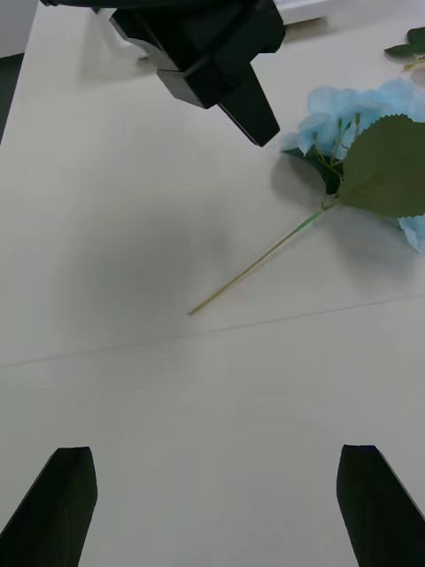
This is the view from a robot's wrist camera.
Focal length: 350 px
Q1. Give me the range from the camera to the surface at column 251, row 541.
A1. 0.244 meters.

Q2. Distance from camera: which is greater, the surface at column 107, row 191 or the surface at column 249, row 425?
A2. The surface at column 107, row 191.

Q3. The bloom at column 353, row 112 is how far from the camera?
A3. 0.312 meters.

Q4. What is the distance between the camera and the surface at column 198, row 30?
A4. 0.182 meters.

Q5. How much distance separates the camera from the surface at column 359, row 170?
A5. 0.315 meters.

Q6. Tell me the distance from the camera to the surface at column 389, row 184.
A6. 0.305 meters.

Q7. Is the surface at column 235, row 13 less than 0.3 meters away from where the picture was taken?
A7. Yep.

